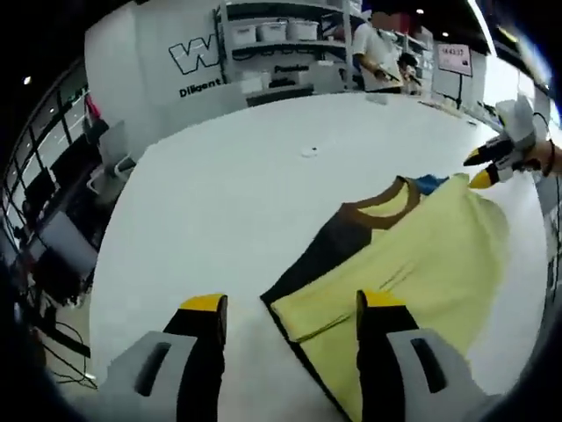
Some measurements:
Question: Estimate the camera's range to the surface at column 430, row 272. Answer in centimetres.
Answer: The depth is 14.4 cm.

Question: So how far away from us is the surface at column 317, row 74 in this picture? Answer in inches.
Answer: I'd estimate 68.3 in.

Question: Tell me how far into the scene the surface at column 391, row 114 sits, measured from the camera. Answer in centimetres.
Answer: Around 56.2 cm.

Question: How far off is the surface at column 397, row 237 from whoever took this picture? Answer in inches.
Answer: 7.1 in.

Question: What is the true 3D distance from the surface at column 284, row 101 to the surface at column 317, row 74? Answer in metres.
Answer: ~1.480 m

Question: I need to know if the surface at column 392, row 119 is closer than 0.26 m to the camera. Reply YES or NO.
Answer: NO

